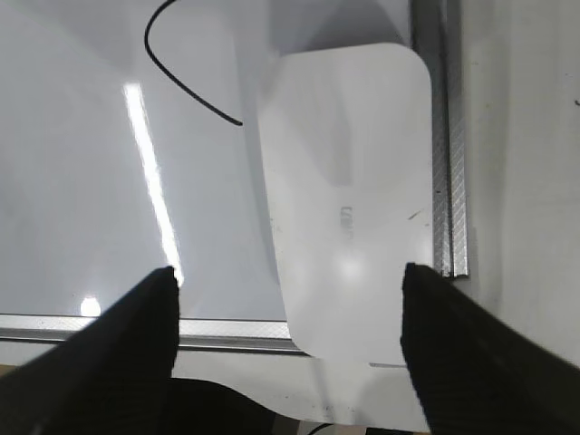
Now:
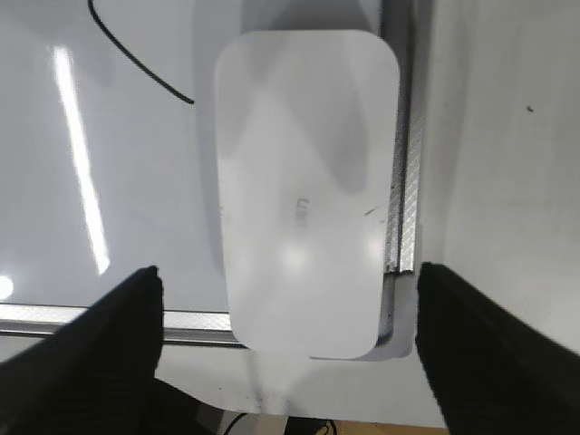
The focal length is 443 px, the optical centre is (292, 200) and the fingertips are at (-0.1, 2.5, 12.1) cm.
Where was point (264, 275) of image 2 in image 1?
[319, 284]
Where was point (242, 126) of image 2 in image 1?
[284, 141]
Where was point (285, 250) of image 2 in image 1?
[335, 256]
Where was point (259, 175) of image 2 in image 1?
[304, 186]
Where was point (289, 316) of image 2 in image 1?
[345, 322]
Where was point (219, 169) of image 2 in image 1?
[267, 183]
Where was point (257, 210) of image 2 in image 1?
[305, 220]
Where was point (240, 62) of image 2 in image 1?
[279, 83]
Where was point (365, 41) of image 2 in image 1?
[395, 53]
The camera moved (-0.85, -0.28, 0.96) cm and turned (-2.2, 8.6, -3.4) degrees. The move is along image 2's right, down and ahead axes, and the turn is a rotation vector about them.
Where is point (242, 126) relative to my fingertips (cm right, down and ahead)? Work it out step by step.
Match in image 1: (284, 141)
Lens distortion: small
Corrected for the turn = (284, 141) rotated by (2.2, -8.6, 3.4) degrees = (221, 120)
Parallax in x = 221 - 242 = -21 px
Pixels from centre = 221 - 292 = -71 px
Depth = (focal length × move right - pixels from centre × move ahead) / parallax = (443 × (-0.85) - (-71) × 0.96) / (-21) = (-376.55 - (-68.16)) / (-21) = -308.39 / (-21) = 14.7 cm
Right of the camera = (x - centre x) × depth / focal length = (242 - 292) × 14.7 / 443 = -1.7 cm
Down from the camera = (y - centre y) × depth / focal length = (126 - 200) × 14.7 / 443 = -2.5 cm
Offset = (right, down, depth) - fingertips = (-1.7, -2.5, 14.7) - (-0.1, 2.5, 12.1) = (-1.6, -5.0, 2.6) cm
Between the fingers? no
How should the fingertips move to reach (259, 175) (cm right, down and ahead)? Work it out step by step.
Match in image 1: (304, 186)
Lens distortion: small
Corrected for the turn = (304, 186) rotated by (2.2, -8.6, 3.4) degrees = (239, 168)
Parallax in x = 239 - 259 = -20 px
Pixels from centre = 239 - 292 = -53 px
Depth = (focal length × move right - pixels from centre × move ahead) / parallax = (443 × (-0.85) - (-53) × 0.96) / (-20) = (-376.55 - (-50.88)) / (-20) = -325.67 / (-20) = 16.3 cm
Right of the camera = (x - centre x) × depth / focal length = (259 - 292) × 16.3 / 443 = -1.2 cm
Down from the camera = (y - centre y) × depth / focal length = (175 - 200) × 16.3 / 443 = -0.9 cm
Offset = (right, down, depth) - fingertips = (-1.2, -0.9, 16.3) - (-0.1, 2.5, 12.1) = (-1.1, -3.4, 4.2) cm
Between the fingers? no
